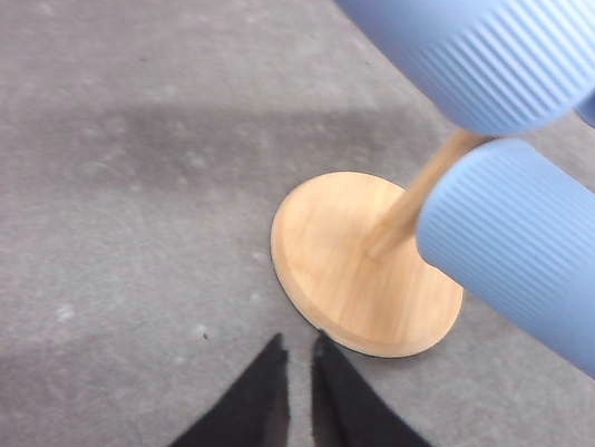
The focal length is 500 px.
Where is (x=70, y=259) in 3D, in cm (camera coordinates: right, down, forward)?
(-14.0, 2.2, 31.5)

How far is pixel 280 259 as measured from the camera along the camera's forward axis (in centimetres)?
35.5

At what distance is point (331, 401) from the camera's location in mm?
92

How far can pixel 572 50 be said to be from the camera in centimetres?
17.2

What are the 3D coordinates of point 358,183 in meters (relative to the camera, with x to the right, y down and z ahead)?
(0.050, -0.033, 0.416)

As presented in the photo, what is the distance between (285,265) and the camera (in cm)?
35.1

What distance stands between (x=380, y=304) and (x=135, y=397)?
0.556 feet

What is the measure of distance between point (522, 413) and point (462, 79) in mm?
272

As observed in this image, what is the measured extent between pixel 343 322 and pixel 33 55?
0.314m

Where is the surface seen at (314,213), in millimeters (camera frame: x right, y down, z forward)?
(13, -8, 383)

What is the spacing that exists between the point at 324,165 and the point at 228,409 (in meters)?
0.355

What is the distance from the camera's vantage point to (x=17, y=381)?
0.877 ft

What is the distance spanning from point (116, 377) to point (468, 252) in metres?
0.201

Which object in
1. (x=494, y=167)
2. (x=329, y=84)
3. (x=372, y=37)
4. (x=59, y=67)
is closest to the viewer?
(x=372, y=37)

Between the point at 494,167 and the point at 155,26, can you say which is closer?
the point at 494,167

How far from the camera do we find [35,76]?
0.387 m

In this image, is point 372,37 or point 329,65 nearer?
point 372,37

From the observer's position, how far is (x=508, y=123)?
0.639ft

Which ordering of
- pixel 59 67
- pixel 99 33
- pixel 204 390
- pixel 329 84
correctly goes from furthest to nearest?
pixel 329 84
pixel 99 33
pixel 59 67
pixel 204 390

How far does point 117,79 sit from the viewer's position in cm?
41.2

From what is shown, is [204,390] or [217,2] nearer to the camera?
[204,390]

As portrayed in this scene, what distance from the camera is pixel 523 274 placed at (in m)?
0.207

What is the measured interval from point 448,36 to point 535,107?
48 mm
